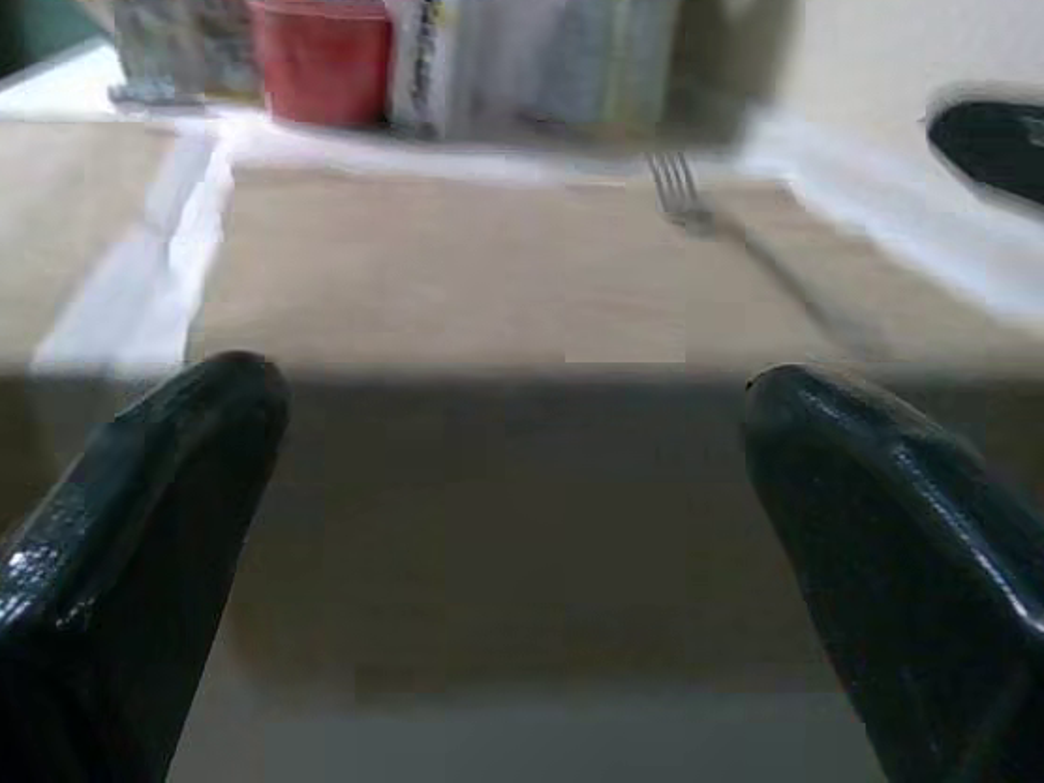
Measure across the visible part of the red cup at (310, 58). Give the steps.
Actual size ≈ 9.4 cm
Opposite edges: (258, 54), (387, 65)
Size in the image = √((387 − 258)² + (65 − 54)²) = 129 px
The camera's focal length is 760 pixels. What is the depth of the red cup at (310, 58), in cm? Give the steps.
Distance = focal length × actual size / size in the image = 760 × 9.4 / 129 = 55.4 cm
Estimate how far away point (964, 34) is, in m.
0.369
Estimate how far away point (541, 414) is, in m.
0.264
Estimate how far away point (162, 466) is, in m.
0.069
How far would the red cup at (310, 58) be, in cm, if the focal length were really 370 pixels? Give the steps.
Distance = focal length × actual size / size in the image = 370 × 9.4 / 129 = 27.0 cm
